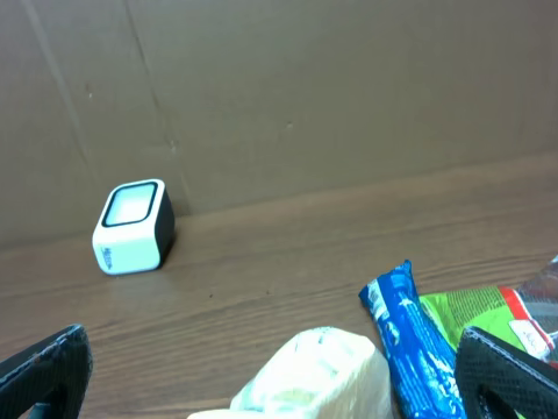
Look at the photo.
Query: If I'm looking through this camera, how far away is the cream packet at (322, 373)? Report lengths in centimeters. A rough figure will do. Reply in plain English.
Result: Maybe 21 centimeters.
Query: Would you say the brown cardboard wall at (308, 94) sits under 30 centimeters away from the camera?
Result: Nope
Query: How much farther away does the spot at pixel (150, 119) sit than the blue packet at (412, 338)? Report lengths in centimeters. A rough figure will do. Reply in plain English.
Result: I'd say 31 centimeters.
